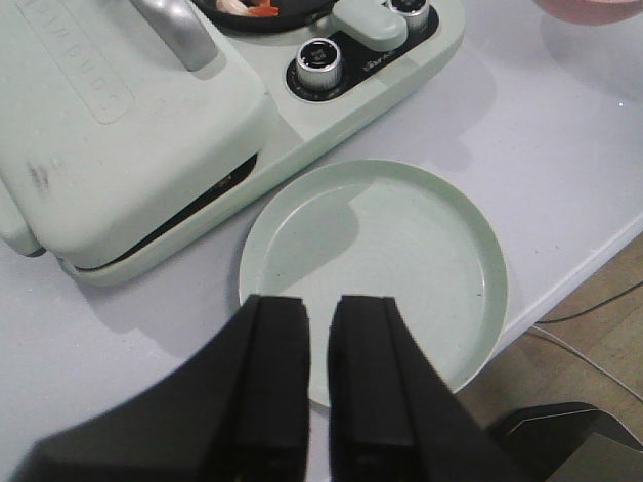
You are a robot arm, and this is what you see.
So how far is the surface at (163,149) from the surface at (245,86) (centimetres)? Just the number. 6.1
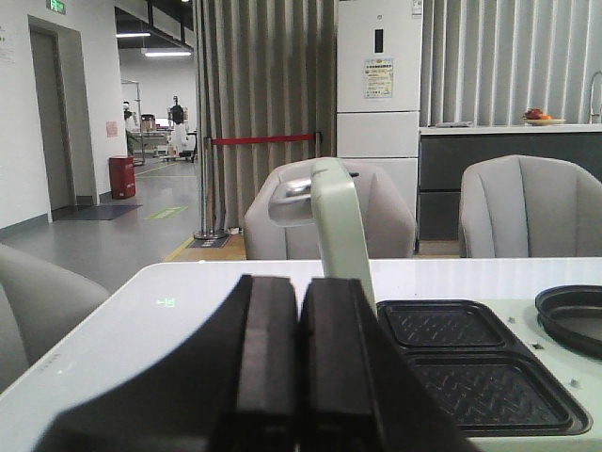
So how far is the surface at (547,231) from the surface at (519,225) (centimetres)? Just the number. 7.8
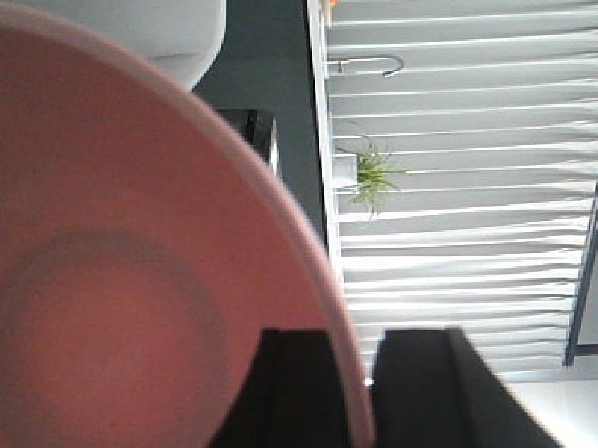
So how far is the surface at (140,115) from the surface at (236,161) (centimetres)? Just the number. 3.6
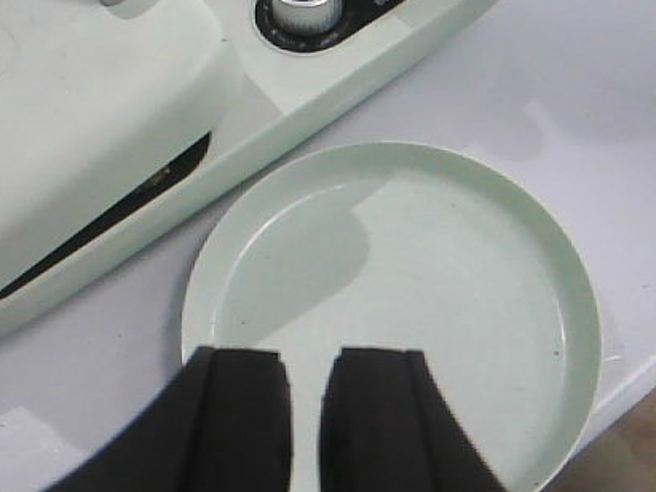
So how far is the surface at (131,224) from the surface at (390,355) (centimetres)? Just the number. 23.9
